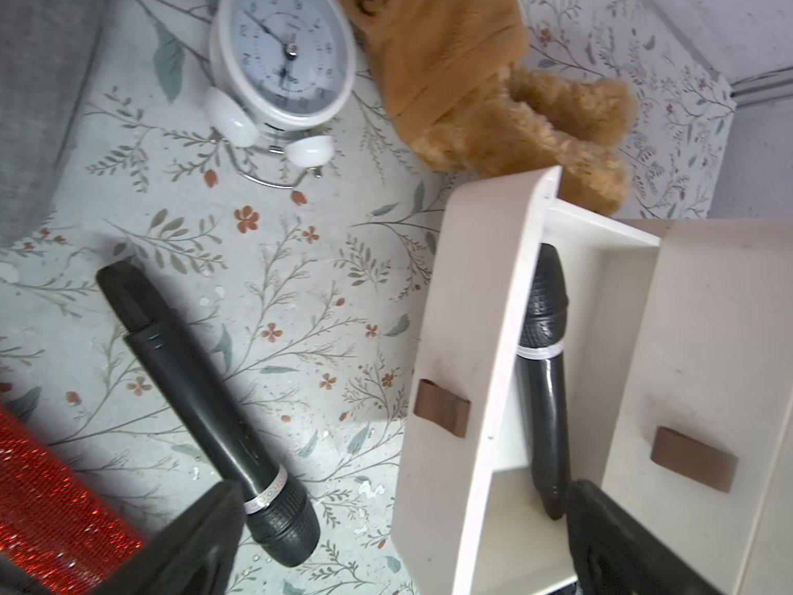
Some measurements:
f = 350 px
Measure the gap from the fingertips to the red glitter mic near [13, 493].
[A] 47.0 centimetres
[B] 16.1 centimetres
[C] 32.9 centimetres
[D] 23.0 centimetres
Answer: [D] 23.0 centimetres
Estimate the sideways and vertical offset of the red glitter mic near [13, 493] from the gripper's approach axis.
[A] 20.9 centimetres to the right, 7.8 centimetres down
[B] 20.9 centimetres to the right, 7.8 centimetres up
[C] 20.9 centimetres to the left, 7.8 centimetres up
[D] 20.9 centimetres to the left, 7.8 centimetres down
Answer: [D] 20.9 centimetres to the left, 7.8 centimetres down
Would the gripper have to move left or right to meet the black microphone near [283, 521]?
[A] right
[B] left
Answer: [B] left
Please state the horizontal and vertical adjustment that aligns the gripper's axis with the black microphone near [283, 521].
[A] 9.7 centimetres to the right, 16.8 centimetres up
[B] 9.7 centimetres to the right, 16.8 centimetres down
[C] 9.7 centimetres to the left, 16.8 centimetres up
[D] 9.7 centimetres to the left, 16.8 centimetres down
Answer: [D] 9.7 centimetres to the left, 16.8 centimetres down
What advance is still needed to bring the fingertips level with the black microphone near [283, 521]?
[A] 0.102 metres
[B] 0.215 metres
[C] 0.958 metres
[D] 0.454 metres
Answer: [A] 0.102 metres
